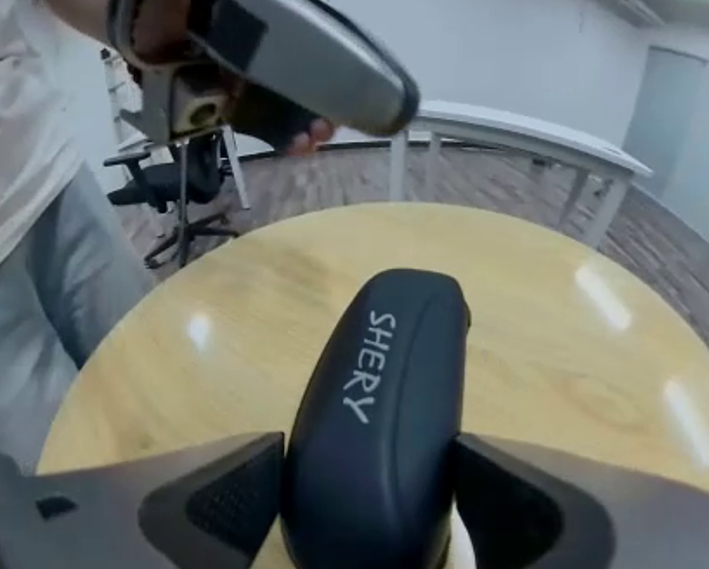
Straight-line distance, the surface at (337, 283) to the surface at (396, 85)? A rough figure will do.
16 cm
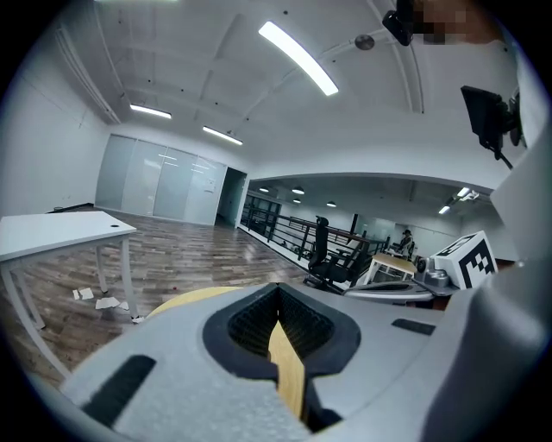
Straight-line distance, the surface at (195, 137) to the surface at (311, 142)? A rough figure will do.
369 cm
